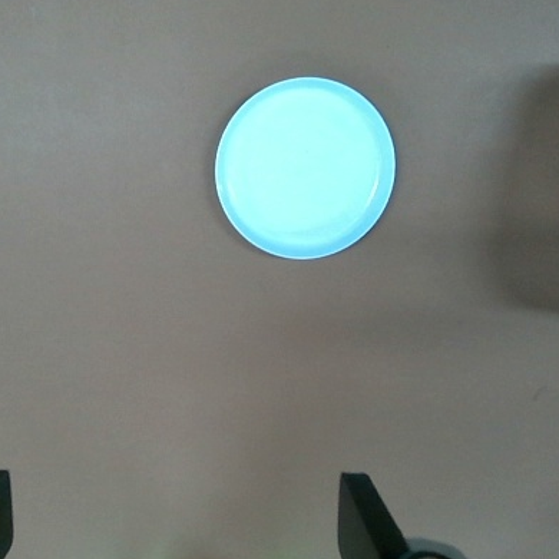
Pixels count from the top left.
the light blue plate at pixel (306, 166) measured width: 18 cm
